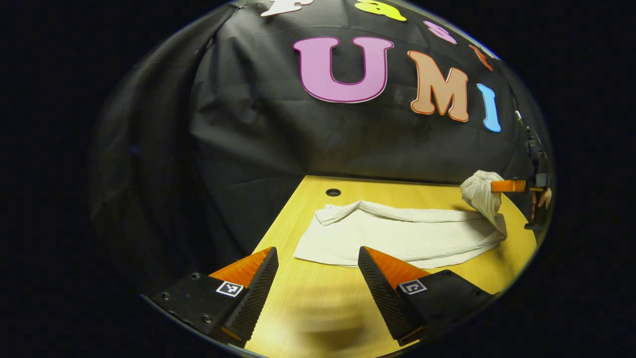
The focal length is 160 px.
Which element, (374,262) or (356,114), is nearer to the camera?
(374,262)

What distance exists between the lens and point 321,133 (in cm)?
52.7

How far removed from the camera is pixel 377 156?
54.5 cm

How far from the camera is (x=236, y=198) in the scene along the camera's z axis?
1.863ft

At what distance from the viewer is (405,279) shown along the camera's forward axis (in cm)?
7.7

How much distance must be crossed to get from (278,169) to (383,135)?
1.376ft

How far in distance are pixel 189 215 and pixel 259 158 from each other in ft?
1.16

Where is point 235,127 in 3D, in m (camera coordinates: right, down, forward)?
(-0.296, -0.223, 0.484)

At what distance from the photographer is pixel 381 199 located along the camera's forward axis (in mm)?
497

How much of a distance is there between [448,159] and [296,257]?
668 millimetres

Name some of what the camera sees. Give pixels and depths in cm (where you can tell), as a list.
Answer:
- yellow tabletop [307,308]
- white trousers [397,238]: 32.6 cm

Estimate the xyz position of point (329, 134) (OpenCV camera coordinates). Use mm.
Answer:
(41, -184, 525)

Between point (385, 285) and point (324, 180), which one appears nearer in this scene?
point (385, 285)

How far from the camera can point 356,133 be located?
505 mm

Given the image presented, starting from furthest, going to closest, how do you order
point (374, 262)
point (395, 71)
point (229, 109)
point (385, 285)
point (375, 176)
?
point (375, 176)
point (229, 109)
point (395, 71)
point (374, 262)
point (385, 285)

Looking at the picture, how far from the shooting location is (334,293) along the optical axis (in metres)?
0.22

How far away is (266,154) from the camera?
1.881 feet

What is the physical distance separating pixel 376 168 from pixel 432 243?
1.221ft
